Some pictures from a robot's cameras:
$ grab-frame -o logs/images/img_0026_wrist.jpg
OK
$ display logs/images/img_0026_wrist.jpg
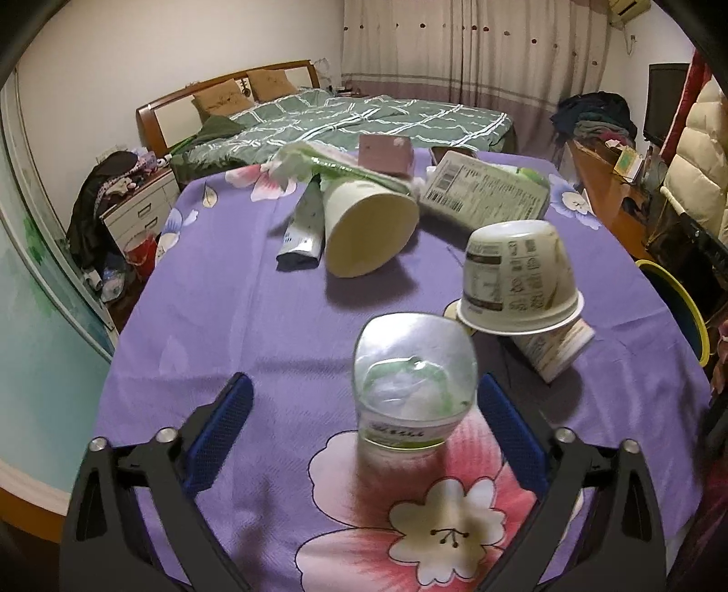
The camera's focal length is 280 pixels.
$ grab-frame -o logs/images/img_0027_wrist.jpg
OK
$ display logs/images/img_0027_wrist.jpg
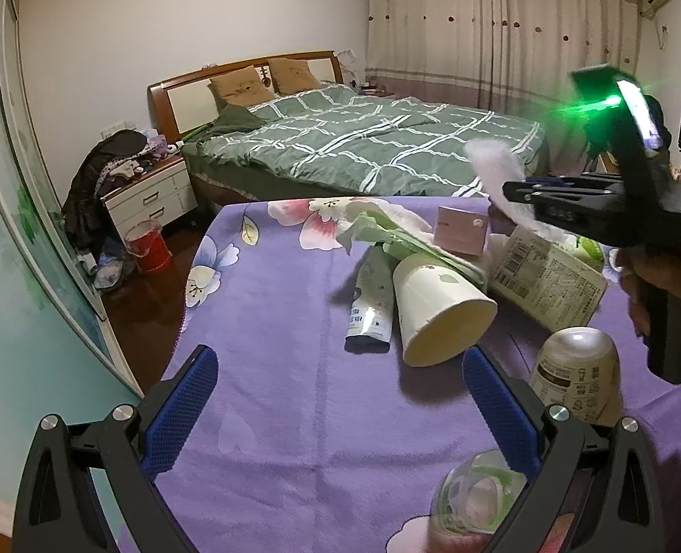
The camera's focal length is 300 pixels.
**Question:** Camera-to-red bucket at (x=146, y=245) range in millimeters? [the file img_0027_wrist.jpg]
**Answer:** The z-distance from the camera to the red bucket at (x=146, y=245) is 1433 millimeters.

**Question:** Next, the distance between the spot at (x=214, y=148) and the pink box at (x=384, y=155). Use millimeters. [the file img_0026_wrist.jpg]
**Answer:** Between the spot at (x=214, y=148) and the pink box at (x=384, y=155), the distance is 1470 millimeters.

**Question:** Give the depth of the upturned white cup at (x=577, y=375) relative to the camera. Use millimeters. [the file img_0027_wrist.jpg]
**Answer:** Along the camera's viewing axis, the upturned white cup at (x=577, y=375) is 140 millimeters out.

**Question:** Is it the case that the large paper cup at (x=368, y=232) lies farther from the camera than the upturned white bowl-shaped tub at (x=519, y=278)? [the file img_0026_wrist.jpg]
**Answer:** Yes.

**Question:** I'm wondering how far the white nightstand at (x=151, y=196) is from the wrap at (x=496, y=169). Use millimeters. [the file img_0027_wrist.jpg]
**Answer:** The Euclidean distance from the wrap at (x=496, y=169) to the white nightstand at (x=151, y=196) measures 1846 millimeters.

